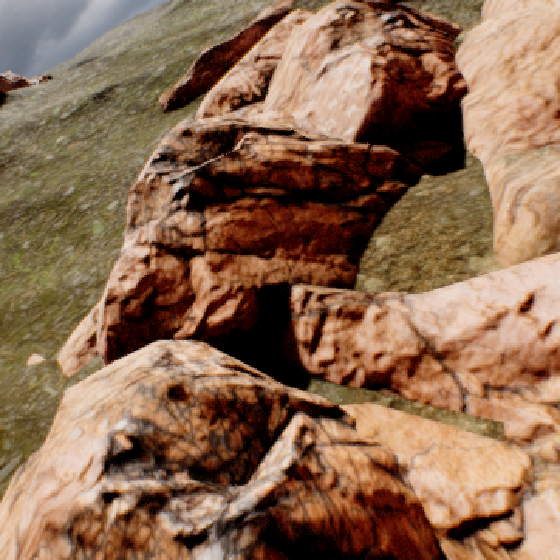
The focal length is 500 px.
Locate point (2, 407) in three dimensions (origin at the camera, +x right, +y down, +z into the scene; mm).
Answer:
(-13758, 6251, 23619)

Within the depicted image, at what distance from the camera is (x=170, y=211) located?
74.5 ft

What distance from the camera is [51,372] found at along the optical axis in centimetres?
2469

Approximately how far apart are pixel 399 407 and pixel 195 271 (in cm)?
934

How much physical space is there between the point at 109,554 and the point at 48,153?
155 feet

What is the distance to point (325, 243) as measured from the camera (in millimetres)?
22612

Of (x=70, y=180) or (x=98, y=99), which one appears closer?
(x=70, y=180)

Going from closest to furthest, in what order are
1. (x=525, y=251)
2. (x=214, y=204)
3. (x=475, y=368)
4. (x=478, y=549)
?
(x=478, y=549) < (x=475, y=368) < (x=525, y=251) < (x=214, y=204)

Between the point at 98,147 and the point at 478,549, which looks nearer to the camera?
the point at 478,549

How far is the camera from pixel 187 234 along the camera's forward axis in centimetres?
2170

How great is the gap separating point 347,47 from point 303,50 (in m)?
3.92

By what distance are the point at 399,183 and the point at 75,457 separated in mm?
18749

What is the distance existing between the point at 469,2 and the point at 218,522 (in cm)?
3959

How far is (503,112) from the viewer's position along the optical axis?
24.4m

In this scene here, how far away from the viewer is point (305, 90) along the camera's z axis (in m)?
31.6

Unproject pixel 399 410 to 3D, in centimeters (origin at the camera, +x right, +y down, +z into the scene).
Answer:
(375, 413, 1762)

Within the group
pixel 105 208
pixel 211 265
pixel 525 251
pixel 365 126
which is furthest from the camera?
pixel 105 208

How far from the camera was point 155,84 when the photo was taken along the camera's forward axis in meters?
52.4

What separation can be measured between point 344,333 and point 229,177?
29.6ft

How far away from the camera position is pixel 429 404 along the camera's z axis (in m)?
17.4

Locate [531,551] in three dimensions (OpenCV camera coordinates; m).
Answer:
(5.82, 6.34, 13.76)

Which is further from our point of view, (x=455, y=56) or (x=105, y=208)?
(x=105, y=208)

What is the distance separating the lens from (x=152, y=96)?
5052 cm
